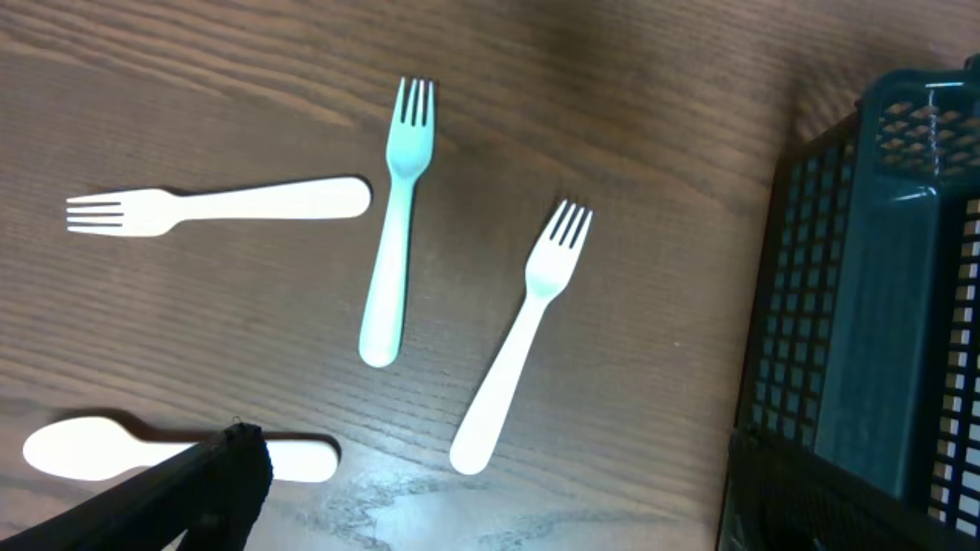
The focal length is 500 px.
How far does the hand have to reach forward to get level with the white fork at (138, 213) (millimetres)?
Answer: 191 millimetres
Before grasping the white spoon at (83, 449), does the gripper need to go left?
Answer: Yes
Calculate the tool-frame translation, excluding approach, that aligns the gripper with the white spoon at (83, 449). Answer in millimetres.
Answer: 222 millimetres left and 129 millimetres down
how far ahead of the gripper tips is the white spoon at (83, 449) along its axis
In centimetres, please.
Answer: 12.6 centimetres
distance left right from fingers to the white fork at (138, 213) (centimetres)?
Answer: 19.9 centimetres left
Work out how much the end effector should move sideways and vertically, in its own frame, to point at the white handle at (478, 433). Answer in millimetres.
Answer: 8 millimetres left and 131 millimetres down
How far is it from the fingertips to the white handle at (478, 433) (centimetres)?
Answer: 19.3 centimetres
